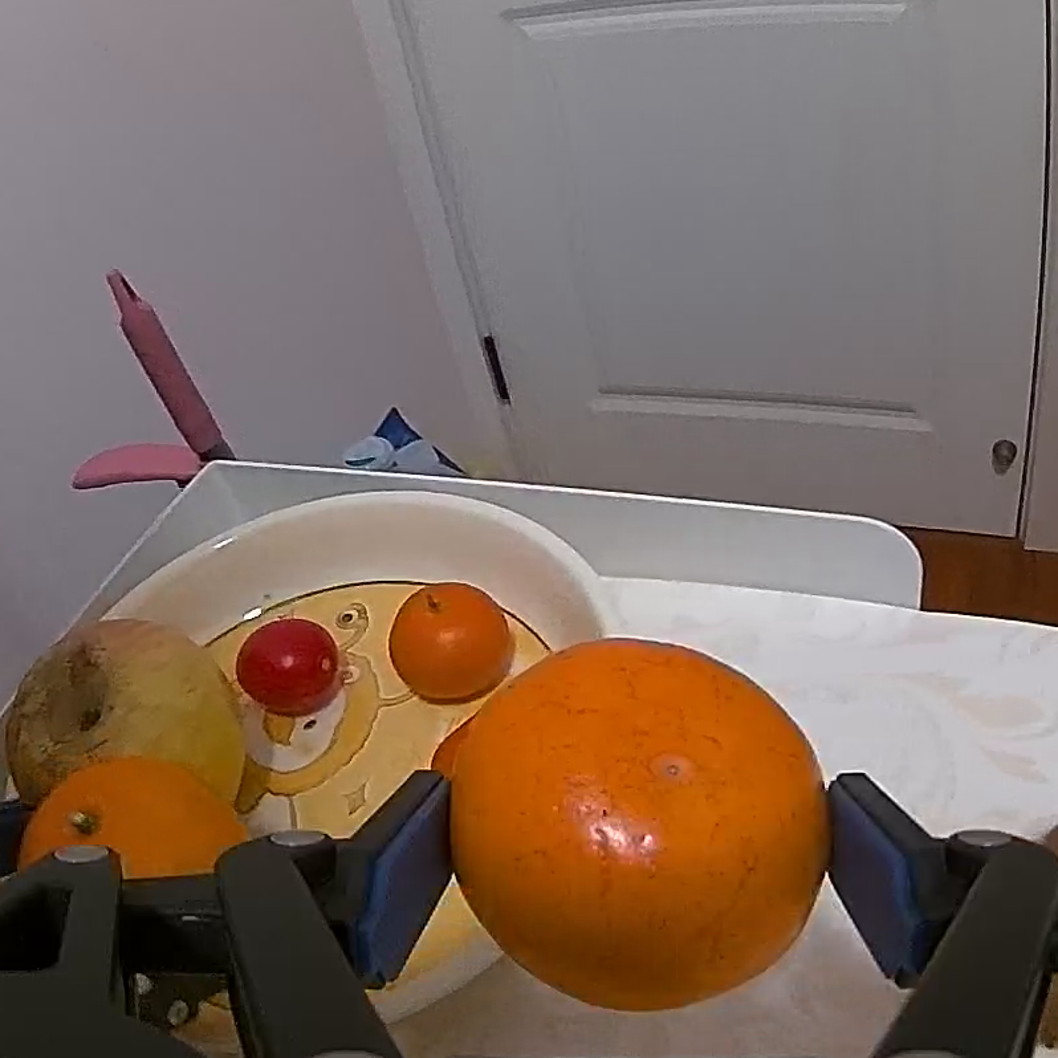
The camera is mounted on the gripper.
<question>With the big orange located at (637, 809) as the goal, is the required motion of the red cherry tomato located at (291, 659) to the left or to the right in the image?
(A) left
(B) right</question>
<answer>B</answer>
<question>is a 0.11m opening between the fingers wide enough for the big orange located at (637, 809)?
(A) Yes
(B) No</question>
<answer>A</answer>
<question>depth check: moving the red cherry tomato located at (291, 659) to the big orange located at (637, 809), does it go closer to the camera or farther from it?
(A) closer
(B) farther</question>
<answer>A</answer>
